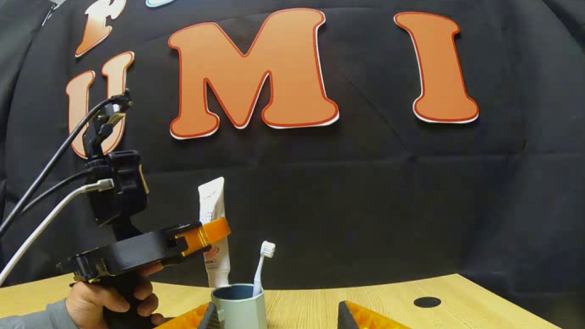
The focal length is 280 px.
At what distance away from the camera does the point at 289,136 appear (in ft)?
1.62

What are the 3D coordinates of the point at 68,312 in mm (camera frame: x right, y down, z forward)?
(-185, 134, 133)

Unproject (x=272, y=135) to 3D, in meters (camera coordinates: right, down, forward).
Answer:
(-0.036, -0.060, 0.498)

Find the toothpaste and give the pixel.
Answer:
(214, 205)

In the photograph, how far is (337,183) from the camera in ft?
1.63

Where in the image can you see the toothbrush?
(262,267)

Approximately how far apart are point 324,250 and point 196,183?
0.30 m

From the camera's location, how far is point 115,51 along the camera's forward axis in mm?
528

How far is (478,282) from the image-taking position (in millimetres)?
479

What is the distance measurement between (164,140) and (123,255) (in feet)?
1.39

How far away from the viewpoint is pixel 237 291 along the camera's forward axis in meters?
0.35

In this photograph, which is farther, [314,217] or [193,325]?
[314,217]

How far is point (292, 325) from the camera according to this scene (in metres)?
0.36

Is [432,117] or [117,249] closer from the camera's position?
[117,249]

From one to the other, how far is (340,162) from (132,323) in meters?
0.43

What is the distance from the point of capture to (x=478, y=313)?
0.986 feet

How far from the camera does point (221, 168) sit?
0.51 m

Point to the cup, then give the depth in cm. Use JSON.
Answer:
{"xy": [242, 317], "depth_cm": 28.0}

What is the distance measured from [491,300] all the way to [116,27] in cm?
110.6
